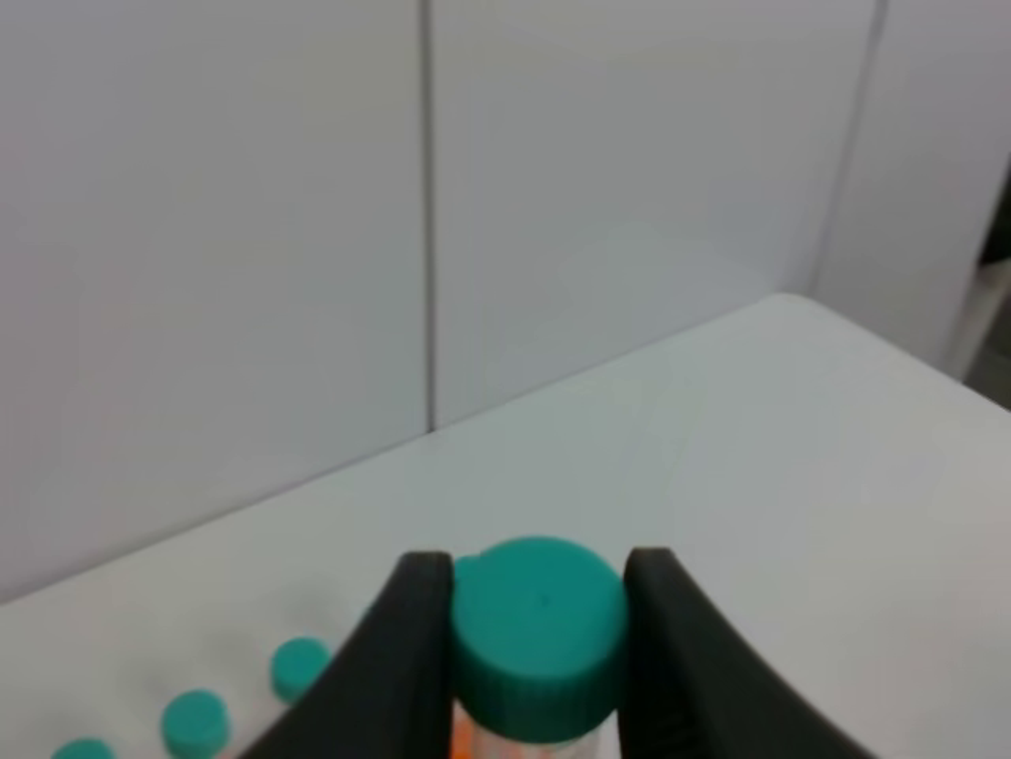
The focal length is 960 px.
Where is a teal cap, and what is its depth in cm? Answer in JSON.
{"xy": [539, 601], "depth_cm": 10.5}
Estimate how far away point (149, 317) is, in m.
0.467
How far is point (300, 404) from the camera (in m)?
0.558
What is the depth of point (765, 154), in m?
0.706
